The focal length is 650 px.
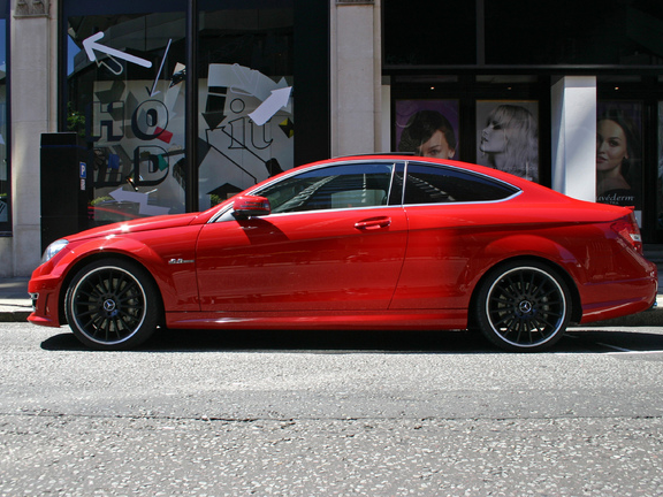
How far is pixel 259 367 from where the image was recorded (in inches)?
178

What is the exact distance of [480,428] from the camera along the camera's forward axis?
125 inches

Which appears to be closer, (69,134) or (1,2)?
(69,134)

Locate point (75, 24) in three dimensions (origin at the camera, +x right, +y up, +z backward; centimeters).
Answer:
(-443, 388, -1123)

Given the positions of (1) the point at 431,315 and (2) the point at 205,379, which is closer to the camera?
(2) the point at 205,379

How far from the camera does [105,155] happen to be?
11.2m

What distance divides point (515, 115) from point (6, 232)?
29.6 feet

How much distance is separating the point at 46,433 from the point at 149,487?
3.04ft

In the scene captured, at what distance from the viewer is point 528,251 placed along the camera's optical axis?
4.96 metres

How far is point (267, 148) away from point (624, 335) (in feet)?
22.4

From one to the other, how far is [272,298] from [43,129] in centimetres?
773

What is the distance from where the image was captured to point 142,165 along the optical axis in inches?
441

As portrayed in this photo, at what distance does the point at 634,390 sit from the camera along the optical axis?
12.8 ft

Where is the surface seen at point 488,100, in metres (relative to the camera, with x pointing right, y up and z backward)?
(2.78, 2.62, -11.47)

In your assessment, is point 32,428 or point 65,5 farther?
point 65,5

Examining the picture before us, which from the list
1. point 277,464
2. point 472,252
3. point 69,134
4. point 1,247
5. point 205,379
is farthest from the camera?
point 1,247

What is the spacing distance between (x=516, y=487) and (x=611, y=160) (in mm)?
10314

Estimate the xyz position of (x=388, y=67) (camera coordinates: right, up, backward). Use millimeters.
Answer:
(952, 3029, -10825)

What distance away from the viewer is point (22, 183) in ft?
35.7

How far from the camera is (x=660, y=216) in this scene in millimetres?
11667

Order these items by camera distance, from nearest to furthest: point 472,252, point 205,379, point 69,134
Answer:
1. point 205,379
2. point 472,252
3. point 69,134

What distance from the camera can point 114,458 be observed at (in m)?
2.80

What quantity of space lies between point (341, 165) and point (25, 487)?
3493 millimetres
